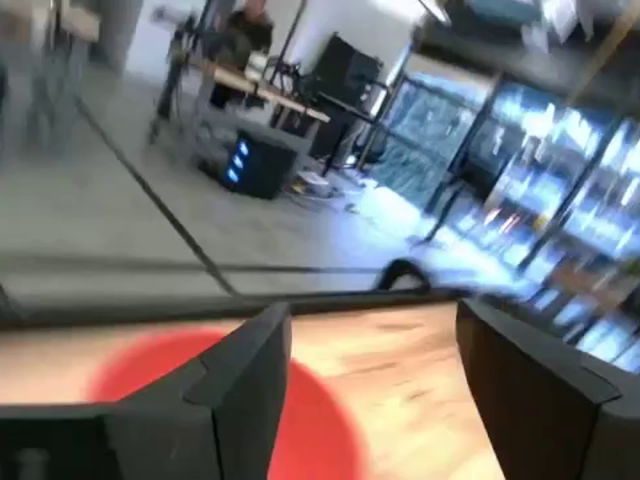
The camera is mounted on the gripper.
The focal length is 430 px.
* **the red bowl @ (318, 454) left/right of gripper:** left
* **the red bowl distance along gripper axis:** 11 centimeters
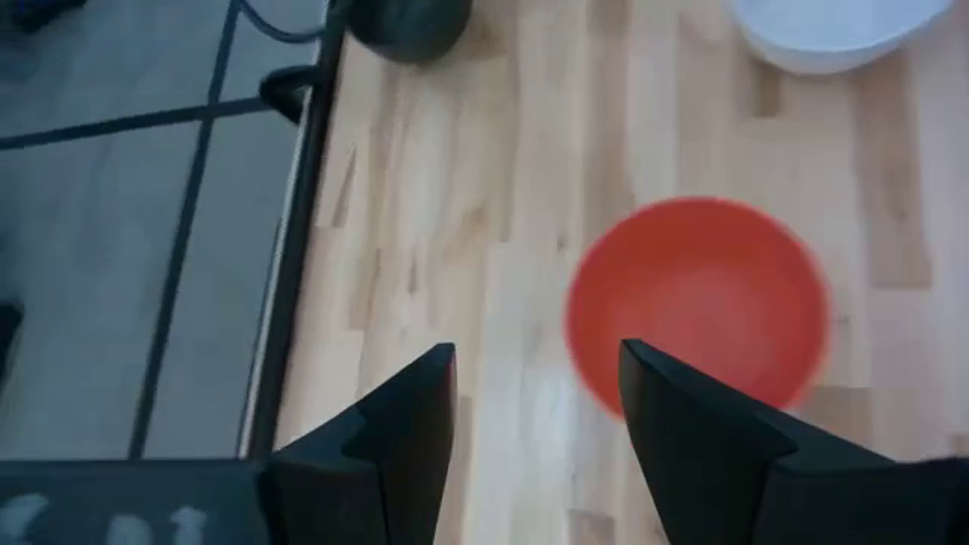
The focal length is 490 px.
* **the red bowl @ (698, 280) left/right of gripper:** right
* **the red bowl distance along gripper axis:** 24 centimeters
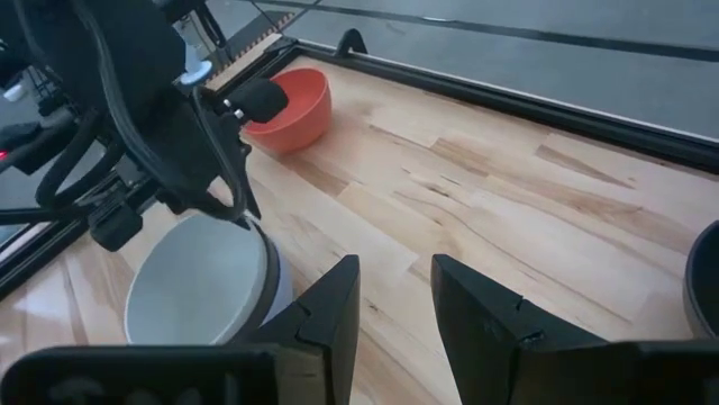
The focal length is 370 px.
* **the red bowl @ (298, 125) left/right of gripper:** left
* **the black bowl @ (702, 262) distance along gripper axis:** 12 centimeters
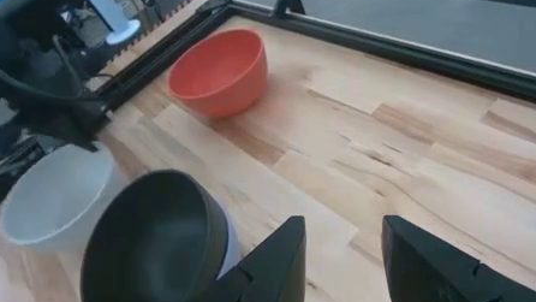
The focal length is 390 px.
* **the black bowl @ (152, 214) left/right of gripper:** left
* **the black bowl @ (152, 214) distance along gripper axis:** 23 centimeters
